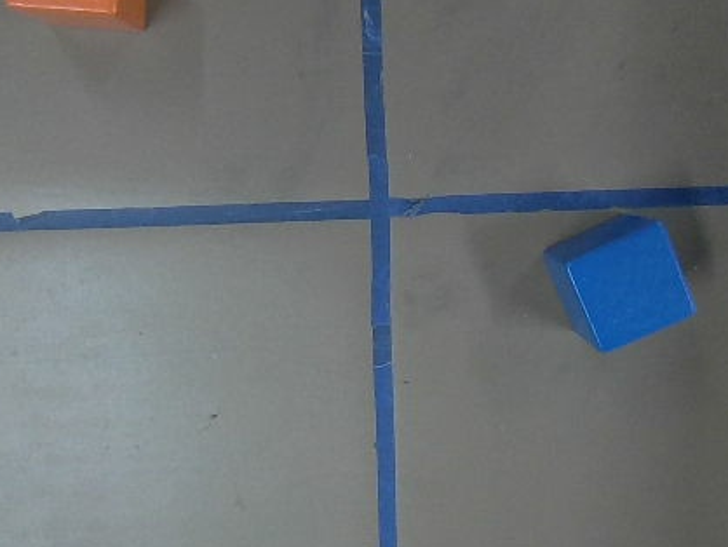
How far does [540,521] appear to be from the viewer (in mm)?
449

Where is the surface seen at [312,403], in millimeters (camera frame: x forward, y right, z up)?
(437, -28, -71)

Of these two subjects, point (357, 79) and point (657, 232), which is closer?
point (657, 232)

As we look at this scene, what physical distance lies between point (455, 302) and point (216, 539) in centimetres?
18.9

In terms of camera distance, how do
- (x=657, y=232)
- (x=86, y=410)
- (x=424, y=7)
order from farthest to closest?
(x=86, y=410) > (x=424, y=7) > (x=657, y=232)

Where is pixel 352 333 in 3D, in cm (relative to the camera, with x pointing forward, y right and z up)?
(43.2, -0.6, -3.2)

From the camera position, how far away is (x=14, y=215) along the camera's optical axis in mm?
421

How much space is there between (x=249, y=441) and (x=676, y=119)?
28.1 centimetres

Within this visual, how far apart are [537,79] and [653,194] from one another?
3.35 inches

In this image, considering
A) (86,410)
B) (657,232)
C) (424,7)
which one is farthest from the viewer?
(86,410)

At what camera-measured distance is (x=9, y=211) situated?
42.1 cm

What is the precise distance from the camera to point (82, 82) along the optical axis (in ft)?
1.35

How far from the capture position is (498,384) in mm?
437

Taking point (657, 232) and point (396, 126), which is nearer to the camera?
point (657, 232)

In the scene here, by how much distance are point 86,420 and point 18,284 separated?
0.266ft

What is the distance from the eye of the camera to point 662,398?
1.442 ft

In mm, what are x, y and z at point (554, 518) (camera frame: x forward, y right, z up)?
(449, 108, -138)

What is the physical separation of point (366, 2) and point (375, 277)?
0.14 meters

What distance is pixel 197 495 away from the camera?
1.457 ft

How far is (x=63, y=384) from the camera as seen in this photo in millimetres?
434

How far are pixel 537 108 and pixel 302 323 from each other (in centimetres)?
16.4

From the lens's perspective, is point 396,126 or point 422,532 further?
point 422,532

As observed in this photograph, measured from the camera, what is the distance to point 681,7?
16.15 inches
